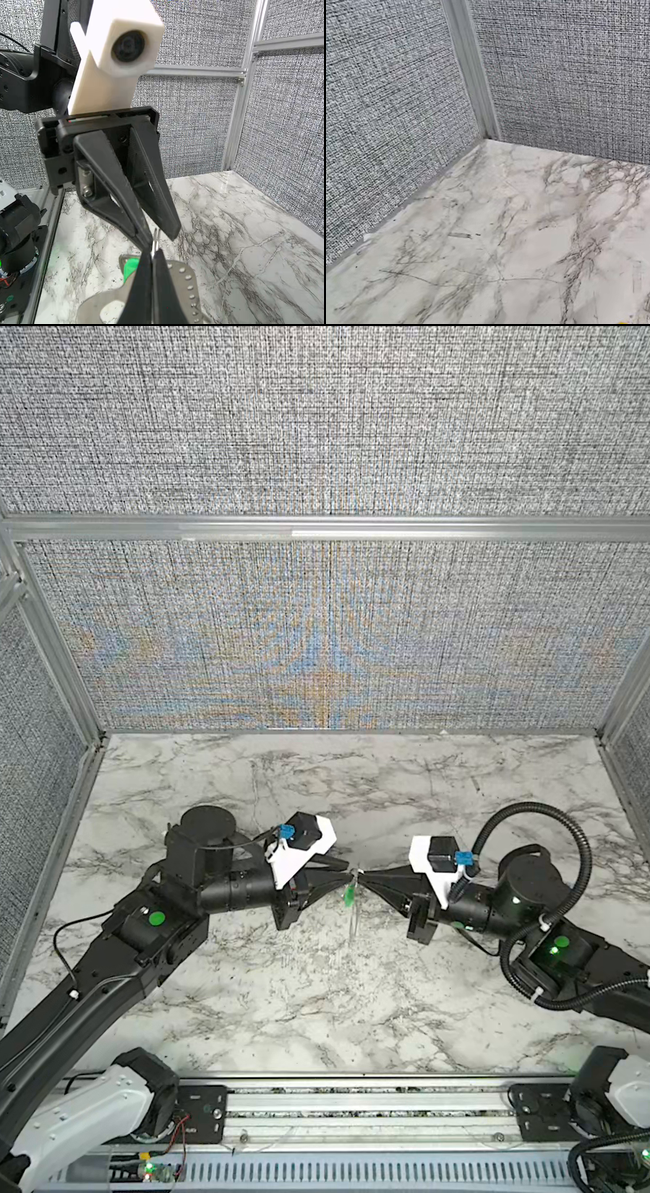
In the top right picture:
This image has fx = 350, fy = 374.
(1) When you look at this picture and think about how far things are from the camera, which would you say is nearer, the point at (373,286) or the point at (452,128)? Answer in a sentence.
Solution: It's the point at (373,286).
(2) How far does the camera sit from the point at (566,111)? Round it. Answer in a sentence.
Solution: That's 81cm.
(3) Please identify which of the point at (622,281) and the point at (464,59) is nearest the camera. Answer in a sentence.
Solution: That would be the point at (622,281).
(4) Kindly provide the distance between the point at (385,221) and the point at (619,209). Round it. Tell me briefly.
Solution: About 42cm, straight-line.
